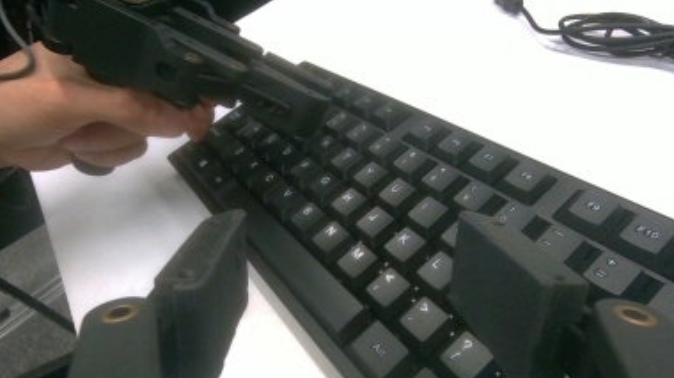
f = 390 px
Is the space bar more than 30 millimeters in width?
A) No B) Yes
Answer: A)
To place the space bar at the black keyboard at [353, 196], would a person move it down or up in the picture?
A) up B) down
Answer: A)
